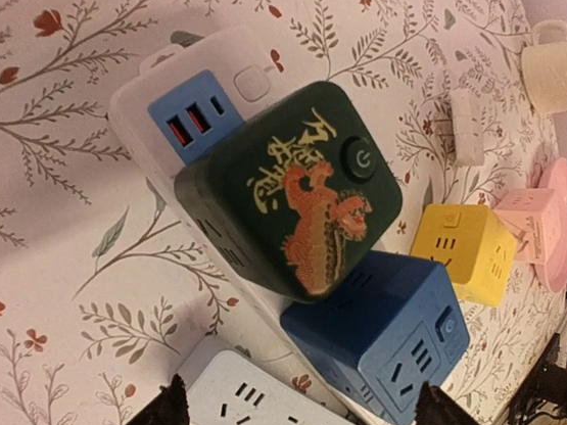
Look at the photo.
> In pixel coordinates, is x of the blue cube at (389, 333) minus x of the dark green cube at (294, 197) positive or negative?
positive
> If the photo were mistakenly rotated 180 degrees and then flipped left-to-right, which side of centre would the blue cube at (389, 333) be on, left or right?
right
